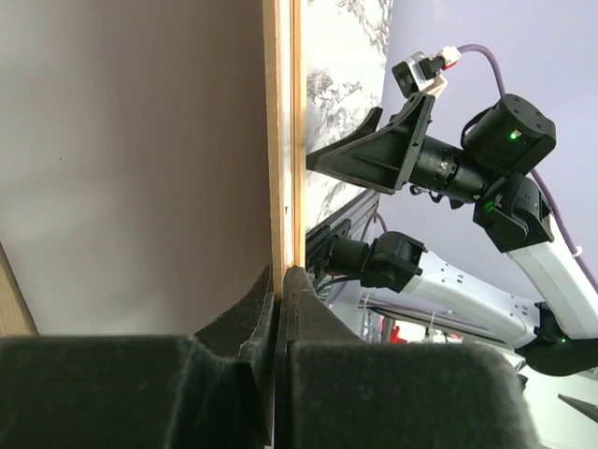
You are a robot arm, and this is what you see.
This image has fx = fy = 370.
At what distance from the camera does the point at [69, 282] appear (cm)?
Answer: about 21.4 cm
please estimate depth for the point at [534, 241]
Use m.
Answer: about 0.428 m
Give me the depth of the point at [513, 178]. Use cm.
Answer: about 40.1 cm
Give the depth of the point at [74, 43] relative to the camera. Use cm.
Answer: about 18.9 cm
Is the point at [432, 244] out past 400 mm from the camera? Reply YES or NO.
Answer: YES
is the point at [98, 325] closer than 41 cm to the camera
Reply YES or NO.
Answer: YES
